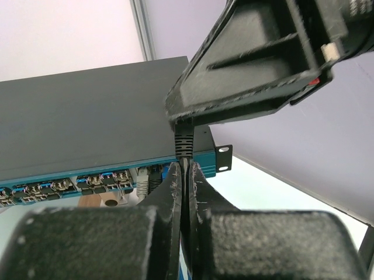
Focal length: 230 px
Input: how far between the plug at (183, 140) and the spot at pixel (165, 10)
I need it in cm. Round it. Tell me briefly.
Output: Close to 57 cm.
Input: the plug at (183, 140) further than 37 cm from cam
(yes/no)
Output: No.
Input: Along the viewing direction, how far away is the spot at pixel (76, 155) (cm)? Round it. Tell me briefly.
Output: Estimated at 27 cm.
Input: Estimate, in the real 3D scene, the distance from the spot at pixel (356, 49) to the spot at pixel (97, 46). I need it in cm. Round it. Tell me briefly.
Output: Roughly 63 cm in a straight line.
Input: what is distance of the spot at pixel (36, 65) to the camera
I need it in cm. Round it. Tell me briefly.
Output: Close to 54 cm.
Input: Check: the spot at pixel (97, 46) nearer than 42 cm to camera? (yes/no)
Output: No.
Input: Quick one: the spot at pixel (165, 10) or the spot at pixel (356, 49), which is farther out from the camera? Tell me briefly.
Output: The spot at pixel (165, 10).
